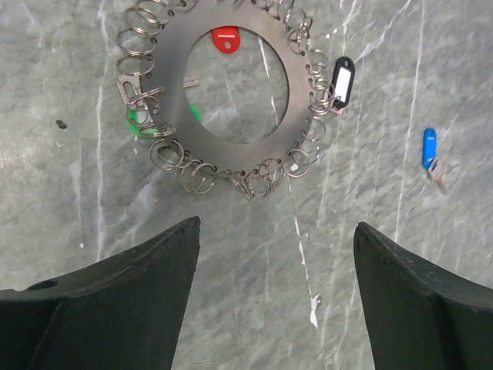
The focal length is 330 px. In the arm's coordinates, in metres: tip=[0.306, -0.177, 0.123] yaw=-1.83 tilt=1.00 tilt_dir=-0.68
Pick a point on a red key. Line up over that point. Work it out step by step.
Red key: at (226, 35)
Going straight down, the gripper lands at: (199, 208)
Offset right in the image ≈ 0.017 m
Offset up in the image ≈ 0.129 m
Image right, in the arm's axes = (cos(yaw), sin(yaw)) = (cos(-1.83), sin(-1.83)) = (-0.256, -0.967)
Image up, in the arm's axes = (-sin(yaw), cos(yaw)) = (0.967, -0.256)
Move = offset right * image right + offset up * image up = 0.017 * (-0.256, -0.967) + 0.129 * (0.967, -0.256) = (0.120, -0.049) m
New position = tip + move = (0.306, -0.177) + (0.120, -0.049) = (0.426, -0.226) m
Distance to move = sqrt(0.120^2 + (-0.049)^2) = 0.130 m
Lined up before moving (within 0.02 m)? 0.130 >= 0.02, so no
